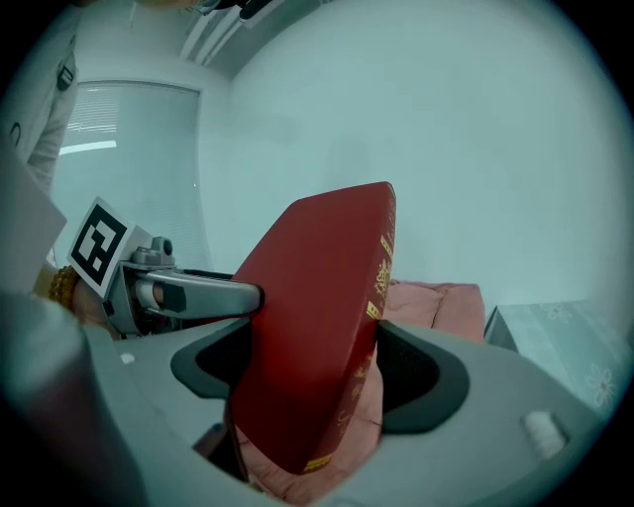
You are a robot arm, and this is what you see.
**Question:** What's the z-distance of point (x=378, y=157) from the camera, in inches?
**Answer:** 19.8 in.

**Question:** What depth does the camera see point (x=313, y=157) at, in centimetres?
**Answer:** 65.2 cm.

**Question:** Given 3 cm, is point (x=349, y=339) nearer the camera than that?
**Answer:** No.

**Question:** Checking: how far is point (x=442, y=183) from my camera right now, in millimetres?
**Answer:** 402 mm.

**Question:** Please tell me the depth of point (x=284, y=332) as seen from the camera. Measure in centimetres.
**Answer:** 8.0 cm.

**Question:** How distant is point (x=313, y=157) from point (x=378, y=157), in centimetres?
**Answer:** 30.7 cm.

